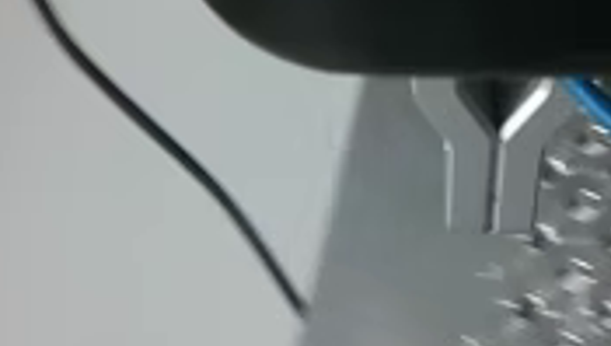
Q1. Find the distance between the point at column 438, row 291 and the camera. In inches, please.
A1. About 11 inches

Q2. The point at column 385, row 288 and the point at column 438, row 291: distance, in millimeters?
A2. About 15 millimeters

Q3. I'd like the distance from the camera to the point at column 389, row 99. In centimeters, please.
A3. About 32 centimeters

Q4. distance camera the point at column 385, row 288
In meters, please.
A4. About 0.29 meters

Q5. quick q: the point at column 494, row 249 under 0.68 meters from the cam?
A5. Yes

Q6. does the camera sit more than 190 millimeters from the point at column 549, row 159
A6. Yes

